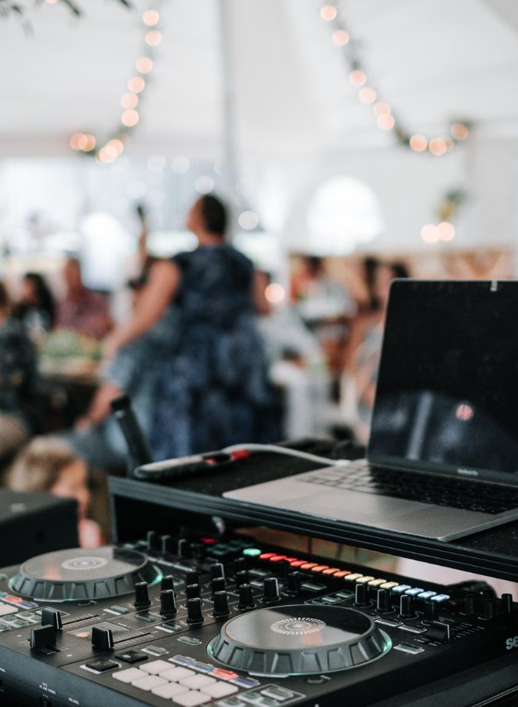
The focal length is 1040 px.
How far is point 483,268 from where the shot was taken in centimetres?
559

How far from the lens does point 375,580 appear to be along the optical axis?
3.47ft

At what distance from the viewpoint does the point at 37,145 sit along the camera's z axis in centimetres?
541

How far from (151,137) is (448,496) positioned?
4.92 meters

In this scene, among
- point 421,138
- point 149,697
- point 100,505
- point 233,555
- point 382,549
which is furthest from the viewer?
point 421,138

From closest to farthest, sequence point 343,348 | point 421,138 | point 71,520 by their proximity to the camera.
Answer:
1. point 71,520
2. point 343,348
3. point 421,138

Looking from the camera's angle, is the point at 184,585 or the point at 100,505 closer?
the point at 184,585

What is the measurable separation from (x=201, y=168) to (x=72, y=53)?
2756 mm

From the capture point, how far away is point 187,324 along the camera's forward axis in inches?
150

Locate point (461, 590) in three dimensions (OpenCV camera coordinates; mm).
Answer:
(213, 248, 1074)

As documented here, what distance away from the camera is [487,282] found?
1.22 m

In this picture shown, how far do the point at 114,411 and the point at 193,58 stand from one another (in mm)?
4248

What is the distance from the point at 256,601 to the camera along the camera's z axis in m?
1.01

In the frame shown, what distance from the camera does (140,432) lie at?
4.60 feet

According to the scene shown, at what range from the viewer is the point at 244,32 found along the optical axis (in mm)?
5215

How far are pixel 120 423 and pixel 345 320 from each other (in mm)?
3858

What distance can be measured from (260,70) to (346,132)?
4.20 feet

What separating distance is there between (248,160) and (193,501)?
5.70 meters

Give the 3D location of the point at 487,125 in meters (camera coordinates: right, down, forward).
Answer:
(1.47, -1.46, 6.77)

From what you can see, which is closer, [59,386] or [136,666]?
[136,666]

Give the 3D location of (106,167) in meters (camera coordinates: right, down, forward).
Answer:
(-1.07, -1.30, 7.38)

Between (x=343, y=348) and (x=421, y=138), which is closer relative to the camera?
(x=343, y=348)

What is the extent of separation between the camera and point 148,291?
3.80 metres
